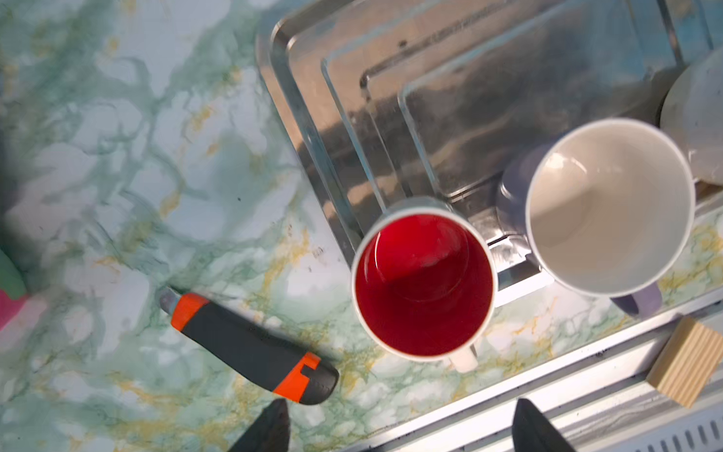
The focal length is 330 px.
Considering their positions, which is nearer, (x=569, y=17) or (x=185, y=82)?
(x=569, y=17)

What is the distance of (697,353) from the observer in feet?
0.748

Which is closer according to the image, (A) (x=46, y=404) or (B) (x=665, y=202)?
(B) (x=665, y=202)

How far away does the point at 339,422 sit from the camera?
0.293 meters

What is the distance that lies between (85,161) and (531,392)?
0.421 m

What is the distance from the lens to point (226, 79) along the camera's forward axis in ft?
0.897

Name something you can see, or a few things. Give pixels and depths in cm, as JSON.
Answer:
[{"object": "orange-and-black knife", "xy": [255, 349], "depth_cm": 27.7}, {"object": "red-inside cup", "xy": [424, 286], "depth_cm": 26.3}, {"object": "lavender cup", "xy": [609, 207], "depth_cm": 21.1}]

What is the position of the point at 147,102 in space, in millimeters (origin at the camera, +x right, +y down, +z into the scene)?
(-172, -94, 287)

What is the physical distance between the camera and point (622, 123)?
153 millimetres

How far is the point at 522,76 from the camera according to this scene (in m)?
0.236

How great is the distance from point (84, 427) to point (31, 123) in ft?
0.843

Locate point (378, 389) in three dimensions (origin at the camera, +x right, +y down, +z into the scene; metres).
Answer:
(0.017, 0.134, 0.284)

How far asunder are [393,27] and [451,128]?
82 millimetres

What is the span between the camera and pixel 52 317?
0.326m

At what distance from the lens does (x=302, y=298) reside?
11.27 inches

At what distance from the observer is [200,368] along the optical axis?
0.307 meters

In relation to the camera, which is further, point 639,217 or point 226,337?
point 226,337

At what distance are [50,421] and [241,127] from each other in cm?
31.5
